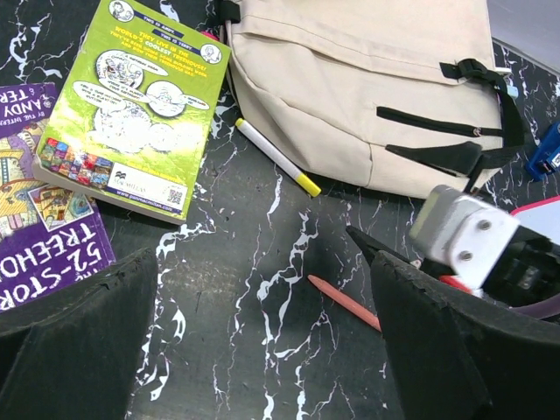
Query: Which half of the photo, left or right, would you crop off to keep the green book at (119, 150)?
Result: right
Query: Suppose the image is mirrored across its horizontal midline. Is the bag at (367, 87) then left or right of centre?
Result: right
